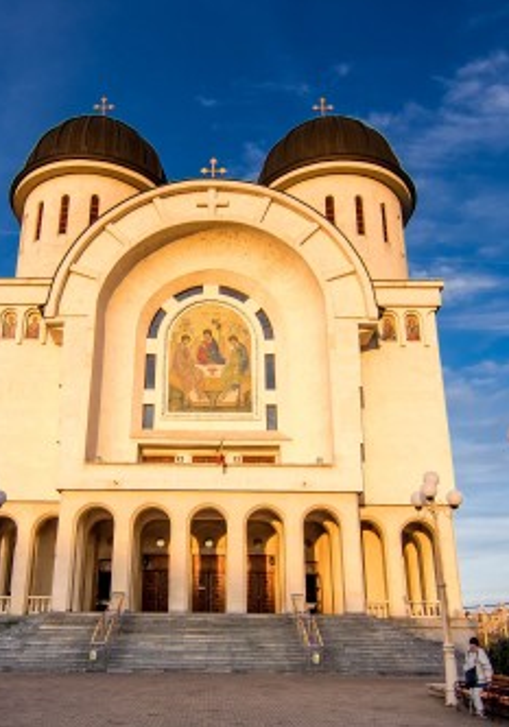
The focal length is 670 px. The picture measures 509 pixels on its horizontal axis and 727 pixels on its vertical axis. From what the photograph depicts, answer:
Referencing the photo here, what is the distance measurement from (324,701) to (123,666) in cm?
721

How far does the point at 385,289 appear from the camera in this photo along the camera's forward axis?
107ft

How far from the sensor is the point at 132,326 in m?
30.3

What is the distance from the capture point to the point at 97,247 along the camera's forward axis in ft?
96.5

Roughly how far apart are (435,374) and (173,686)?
21079 mm

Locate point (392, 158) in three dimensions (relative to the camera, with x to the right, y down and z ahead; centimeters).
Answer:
(741, -1114, 3817)

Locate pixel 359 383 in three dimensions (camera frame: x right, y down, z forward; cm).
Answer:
(428, 86, 2815)

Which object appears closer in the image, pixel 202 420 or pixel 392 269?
pixel 202 420

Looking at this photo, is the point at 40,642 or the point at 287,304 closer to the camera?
the point at 40,642

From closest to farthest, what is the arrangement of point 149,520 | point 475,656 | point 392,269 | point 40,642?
1. point 475,656
2. point 40,642
3. point 149,520
4. point 392,269

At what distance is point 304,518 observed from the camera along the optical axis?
25.7 metres

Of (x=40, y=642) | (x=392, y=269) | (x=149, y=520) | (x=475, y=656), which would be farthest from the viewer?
(x=392, y=269)

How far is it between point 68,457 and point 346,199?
20.1m

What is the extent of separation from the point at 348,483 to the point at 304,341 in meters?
7.47

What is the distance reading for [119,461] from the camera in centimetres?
2635

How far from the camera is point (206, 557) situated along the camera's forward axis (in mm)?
28231

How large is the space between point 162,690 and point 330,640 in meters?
8.09

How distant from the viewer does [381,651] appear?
1929 centimetres

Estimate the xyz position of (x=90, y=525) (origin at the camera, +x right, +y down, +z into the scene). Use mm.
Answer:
(-6679, 6583, 26408)

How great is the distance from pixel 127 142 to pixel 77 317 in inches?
524

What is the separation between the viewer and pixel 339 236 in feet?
98.9

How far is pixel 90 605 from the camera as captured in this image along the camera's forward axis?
26.9m

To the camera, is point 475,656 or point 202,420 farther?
point 202,420
